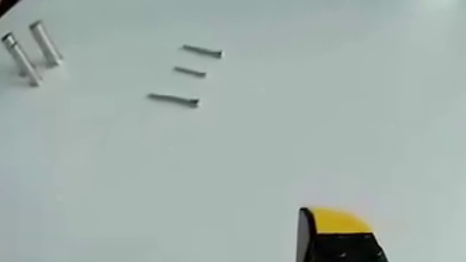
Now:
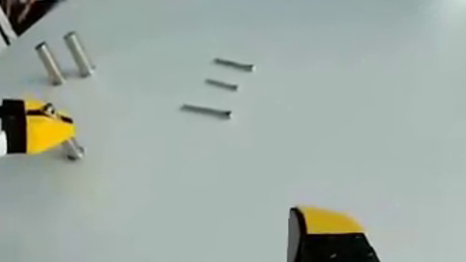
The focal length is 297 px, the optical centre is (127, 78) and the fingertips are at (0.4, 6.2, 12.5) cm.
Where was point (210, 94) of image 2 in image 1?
[178, 82]
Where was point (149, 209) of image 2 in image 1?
[121, 202]
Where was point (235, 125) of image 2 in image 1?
[203, 113]
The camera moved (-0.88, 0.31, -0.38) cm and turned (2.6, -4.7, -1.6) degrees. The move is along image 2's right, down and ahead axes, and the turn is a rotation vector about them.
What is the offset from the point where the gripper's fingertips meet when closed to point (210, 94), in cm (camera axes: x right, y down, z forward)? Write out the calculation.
Same point in image 1: (178, 82)
Lens distortion: small
Corrected for the turn = (178, 82) rotated by (-2.6, 4.7, 1.6) degrees = (203, 97)
Shift in x = 203 - 210 = -7 px, too small to triangulate
Depth ≈ 28.3 cm
Right of the camera ≈ 8.1 cm
Down from the camera ≈ 1.6 cm
Offset = (right, down, depth) - fingertips = (8.1, 1.6, 28.3) - (0.4, 6.2, 12.5) = (7.7, -4.6, 15.8) cm
Would the fingertips close on that exact spot? no
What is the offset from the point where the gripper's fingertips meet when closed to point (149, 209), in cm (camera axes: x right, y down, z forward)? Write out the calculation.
Same point in image 1: (121, 202)
Lens distortion: too large to triangulate
Depth ≈ 20.3 cm
Right of the camera ≈ 1.6 cm
Down from the camera ≈ 9.6 cm
Offset = (right, down, depth) - fingertips = (1.6, 9.6, 20.3) - (0.4, 6.2, 12.5) = (1.2, 3.4, 7.8) cm
Would the fingertips close on that exact spot? no
